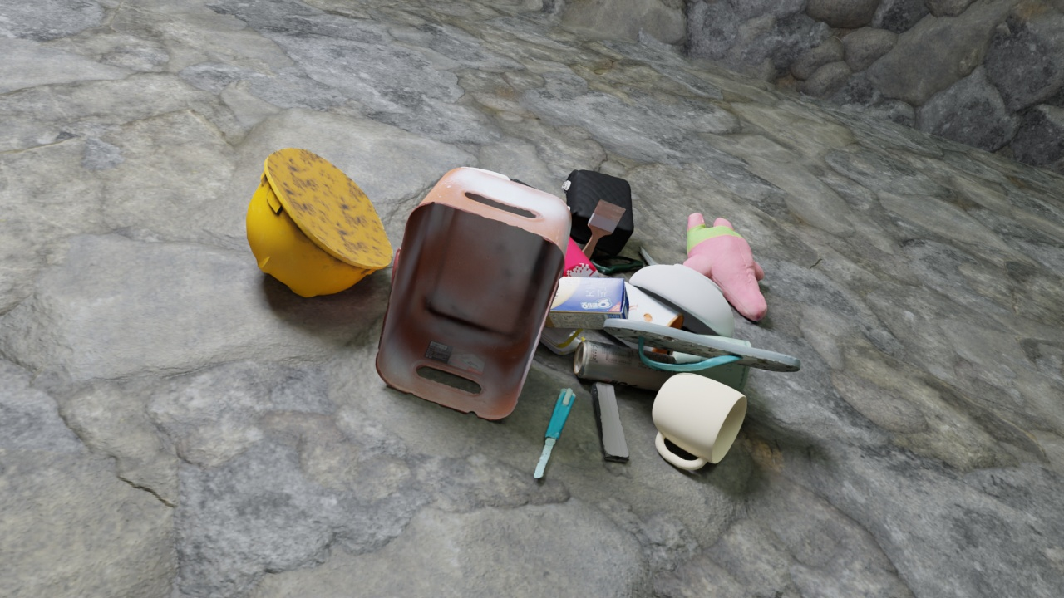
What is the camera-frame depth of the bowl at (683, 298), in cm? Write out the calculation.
Edges: (646, 266), (732, 336)
Real span across the line of sight ≈ 17.0 cm
Apparent span = √((732 - 646)² + (336 - 266)²) = 111 px
Focal length ≈ 760 px
Distance from the camera = focal length × real span / apparent span = 760 × 17.0 / 111 = 116.4 cm
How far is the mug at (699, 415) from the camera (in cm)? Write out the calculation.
Edges: (693, 373), (693, 470)
Real span across the line of sight ≈ 12.5 cm
Apparent span = 470 - 373 = 97 px
Distance from the camera = focal length × real span / apparent span = 760 × 12.5 / 97 = 97.9 cm
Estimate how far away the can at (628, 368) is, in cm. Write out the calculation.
Edges: (573, 357), (673, 374)
Real span across the line of sight ≈ 14.1 cm
Apparent span = √((673 - 573)² + (374 - 357)²) = 101 px
Distance from the camera = focal length × real span / apparent span = 760 × 14.1 / 101 = 106.1 cm
